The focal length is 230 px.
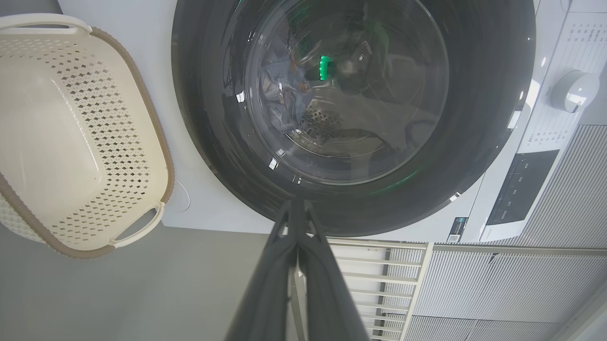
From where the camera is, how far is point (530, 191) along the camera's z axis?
387 mm

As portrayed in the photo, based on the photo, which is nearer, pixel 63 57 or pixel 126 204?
pixel 63 57

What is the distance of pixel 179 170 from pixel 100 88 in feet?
0.616

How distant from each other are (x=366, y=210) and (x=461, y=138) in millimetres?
175

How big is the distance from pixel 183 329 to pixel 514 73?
0.894 meters

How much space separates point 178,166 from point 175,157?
2.1cm

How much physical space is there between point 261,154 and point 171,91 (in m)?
0.181

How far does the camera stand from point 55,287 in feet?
1.108

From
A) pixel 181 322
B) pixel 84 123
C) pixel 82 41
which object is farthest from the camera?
pixel 181 322

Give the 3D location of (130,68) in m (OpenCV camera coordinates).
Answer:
(-0.271, -0.151, 0.351)

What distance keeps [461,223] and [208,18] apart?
52.7cm

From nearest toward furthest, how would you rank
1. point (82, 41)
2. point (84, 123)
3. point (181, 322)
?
1. point (82, 41)
2. point (84, 123)
3. point (181, 322)

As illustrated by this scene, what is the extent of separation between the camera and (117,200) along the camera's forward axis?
0.410 m

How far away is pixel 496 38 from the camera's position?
0.821 feet

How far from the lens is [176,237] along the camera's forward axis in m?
0.623

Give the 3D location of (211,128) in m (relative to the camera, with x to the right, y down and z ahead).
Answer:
(-0.139, -0.056, 0.350)

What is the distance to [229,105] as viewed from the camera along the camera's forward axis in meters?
0.347

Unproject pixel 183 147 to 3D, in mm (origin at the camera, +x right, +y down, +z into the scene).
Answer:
(-225, -34, 431)

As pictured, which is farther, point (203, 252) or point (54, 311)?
point (203, 252)

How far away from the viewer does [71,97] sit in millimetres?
371

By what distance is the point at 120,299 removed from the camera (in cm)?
45.2

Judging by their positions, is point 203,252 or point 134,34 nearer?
point 134,34

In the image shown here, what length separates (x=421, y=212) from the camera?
36.6 centimetres
